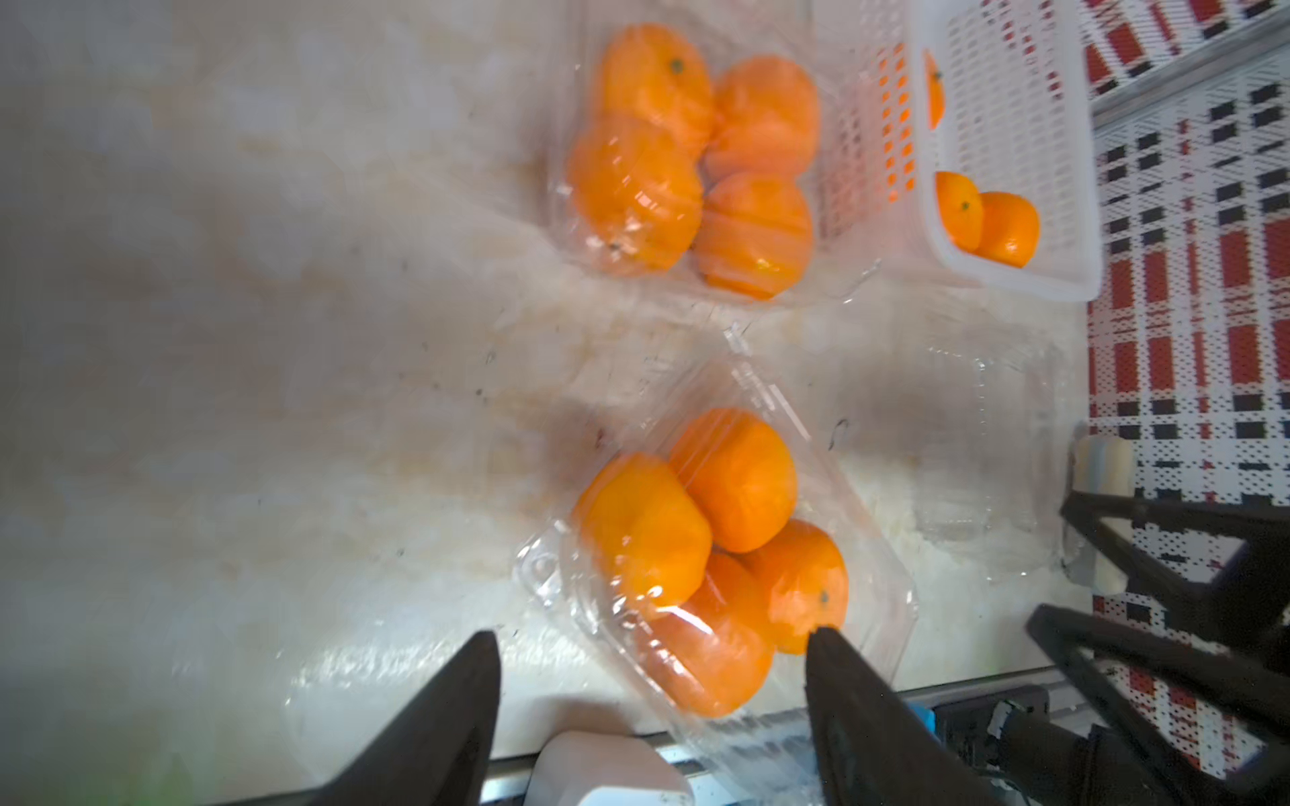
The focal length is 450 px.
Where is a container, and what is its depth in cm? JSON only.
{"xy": [647, 645], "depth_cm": 20.8}
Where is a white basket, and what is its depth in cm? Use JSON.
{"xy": [1014, 132], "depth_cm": 42.5}
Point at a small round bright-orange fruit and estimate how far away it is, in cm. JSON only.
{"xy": [705, 645], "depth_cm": 21.2}
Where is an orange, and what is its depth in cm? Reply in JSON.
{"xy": [732, 460], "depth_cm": 23.2}
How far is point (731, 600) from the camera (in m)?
0.224
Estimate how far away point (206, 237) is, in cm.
18.5
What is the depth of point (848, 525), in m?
0.362
